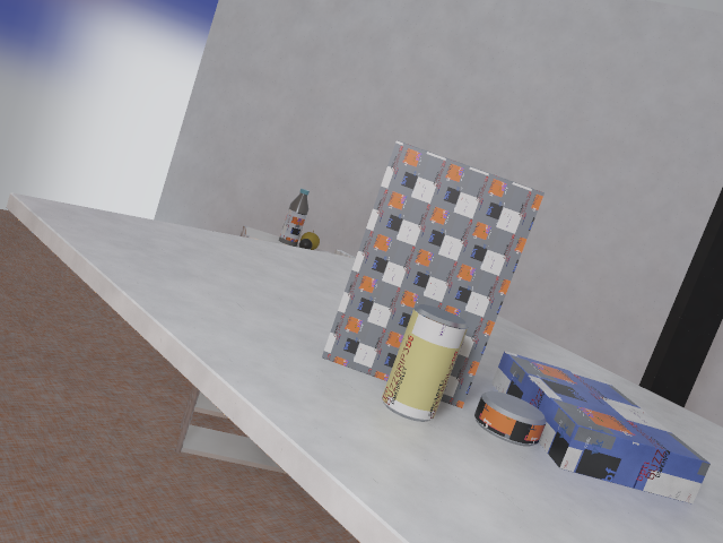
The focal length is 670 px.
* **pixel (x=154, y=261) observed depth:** 42 inches
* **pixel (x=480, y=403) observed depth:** 33 inches
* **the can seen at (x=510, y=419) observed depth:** 31 inches
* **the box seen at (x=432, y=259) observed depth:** 33 inches
